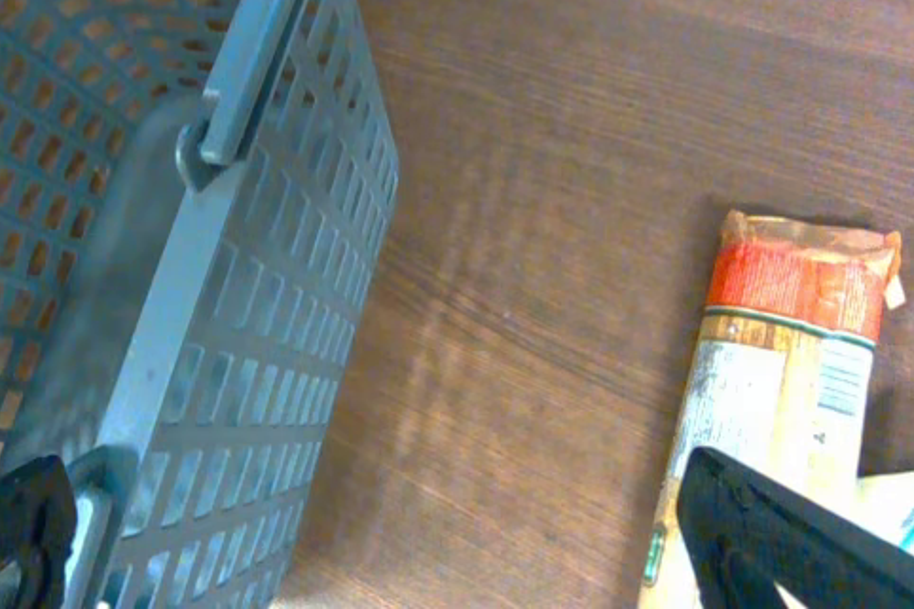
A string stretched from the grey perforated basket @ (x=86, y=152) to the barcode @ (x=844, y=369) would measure 0.51 m.
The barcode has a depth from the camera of 0.33 m.
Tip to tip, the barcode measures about 0.04 m.
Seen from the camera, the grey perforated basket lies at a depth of 0.46 m.
